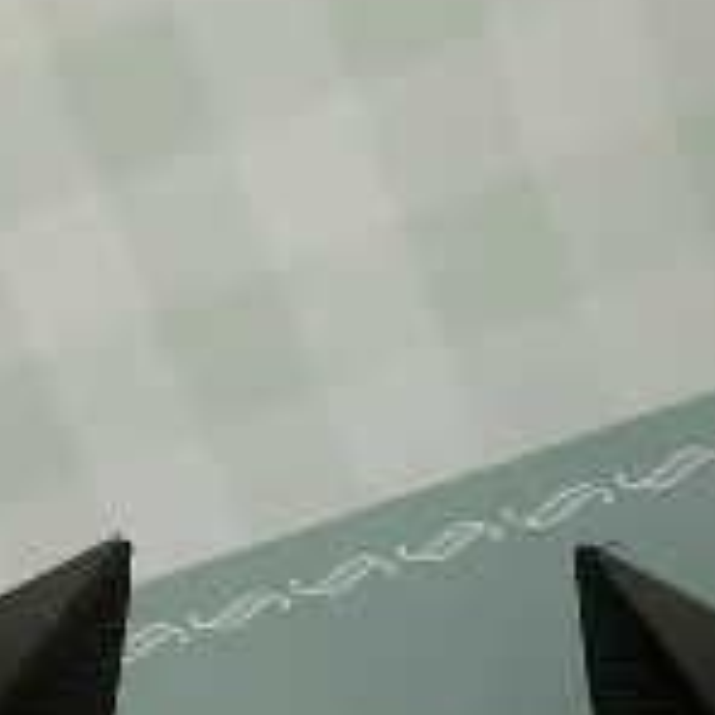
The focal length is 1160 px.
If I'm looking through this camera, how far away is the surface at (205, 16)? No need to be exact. 33 cm
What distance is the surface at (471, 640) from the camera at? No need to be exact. 36 cm
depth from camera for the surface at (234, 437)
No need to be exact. 35 cm
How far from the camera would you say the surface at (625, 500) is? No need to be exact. 34 cm
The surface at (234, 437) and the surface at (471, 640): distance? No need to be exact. 10 cm
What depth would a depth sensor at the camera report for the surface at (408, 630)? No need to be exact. 36 cm
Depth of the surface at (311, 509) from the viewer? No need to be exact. 35 cm
